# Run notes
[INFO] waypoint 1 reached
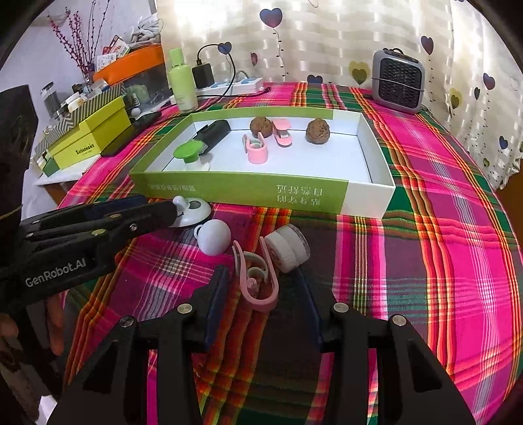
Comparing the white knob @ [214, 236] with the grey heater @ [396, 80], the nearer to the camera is the white knob.
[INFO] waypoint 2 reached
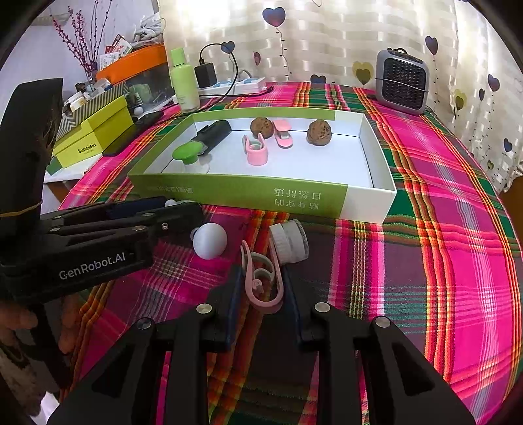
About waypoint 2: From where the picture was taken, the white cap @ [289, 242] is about 4.6 inches away.
